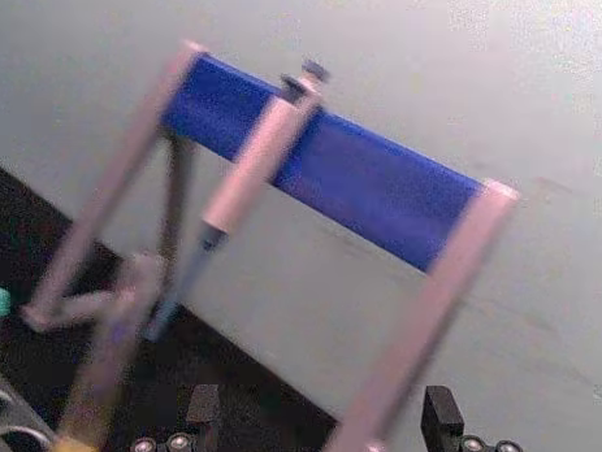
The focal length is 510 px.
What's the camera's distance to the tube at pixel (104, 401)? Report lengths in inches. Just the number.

9.3

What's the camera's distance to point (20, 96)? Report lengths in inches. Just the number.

28.1

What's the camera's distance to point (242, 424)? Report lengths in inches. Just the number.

17.1

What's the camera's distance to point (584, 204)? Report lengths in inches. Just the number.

15.6

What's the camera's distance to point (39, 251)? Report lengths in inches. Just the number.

22.2

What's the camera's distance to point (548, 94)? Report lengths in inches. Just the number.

15.9

